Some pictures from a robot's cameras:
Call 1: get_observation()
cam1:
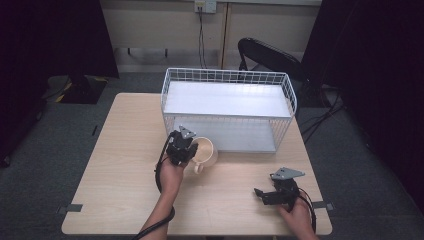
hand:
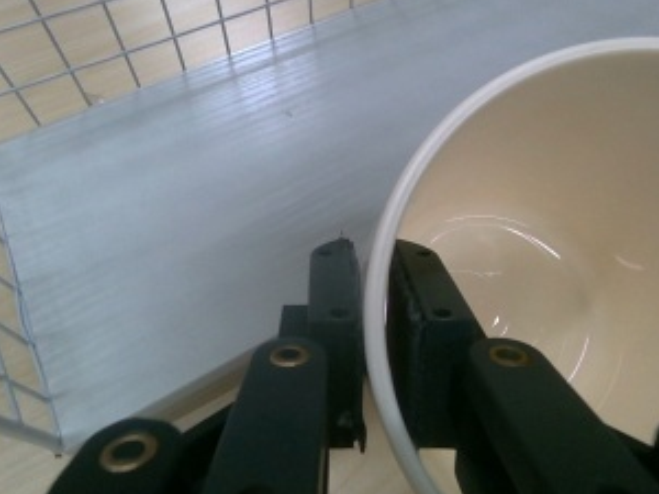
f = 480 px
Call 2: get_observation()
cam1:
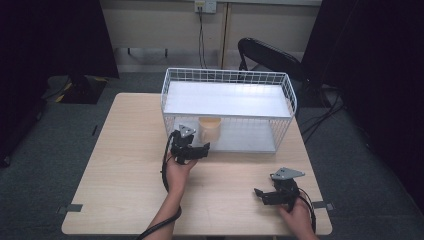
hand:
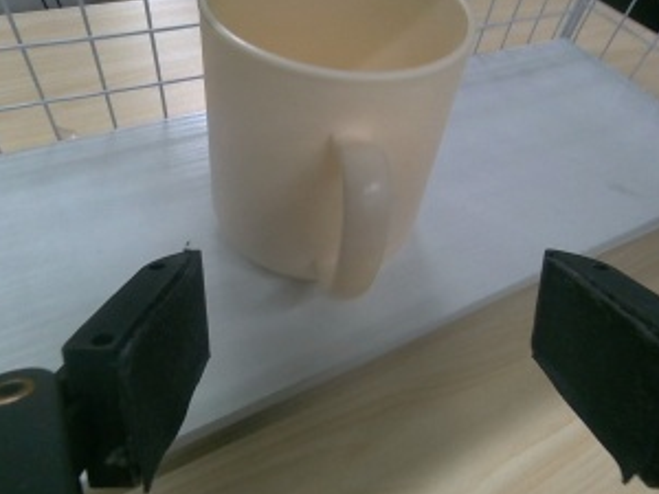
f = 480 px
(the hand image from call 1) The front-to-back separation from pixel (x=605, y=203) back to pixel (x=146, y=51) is 12 centimetres.
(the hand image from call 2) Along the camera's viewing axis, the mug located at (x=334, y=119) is 13 centimetres out.
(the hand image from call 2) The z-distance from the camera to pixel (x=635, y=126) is 29 centimetres.
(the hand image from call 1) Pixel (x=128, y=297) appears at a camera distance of 18 centimetres.
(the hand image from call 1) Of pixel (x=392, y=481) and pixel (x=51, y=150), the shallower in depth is pixel (x=392, y=481).
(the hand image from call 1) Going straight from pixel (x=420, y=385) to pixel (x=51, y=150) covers 21 centimetres.
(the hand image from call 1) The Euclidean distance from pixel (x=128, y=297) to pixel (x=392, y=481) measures 12 centimetres.
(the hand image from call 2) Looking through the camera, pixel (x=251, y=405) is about 16 centimetres away.
